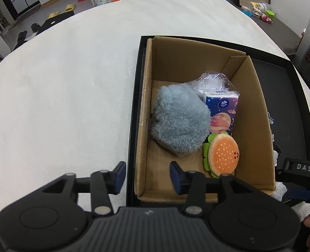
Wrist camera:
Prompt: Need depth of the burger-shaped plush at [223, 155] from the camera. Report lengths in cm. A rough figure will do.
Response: Its depth is about 18cm.

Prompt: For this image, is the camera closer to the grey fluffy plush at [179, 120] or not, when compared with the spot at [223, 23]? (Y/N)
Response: Y

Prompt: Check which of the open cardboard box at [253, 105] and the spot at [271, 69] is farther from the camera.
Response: I'd go with the spot at [271, 69].

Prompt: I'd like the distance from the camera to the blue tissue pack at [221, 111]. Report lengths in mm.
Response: Around 188mm.

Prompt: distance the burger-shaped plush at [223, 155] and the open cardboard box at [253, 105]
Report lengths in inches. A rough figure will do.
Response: Roughly 3in.

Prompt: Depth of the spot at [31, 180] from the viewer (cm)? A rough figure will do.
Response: Roughly 20cm from the viewpoint.

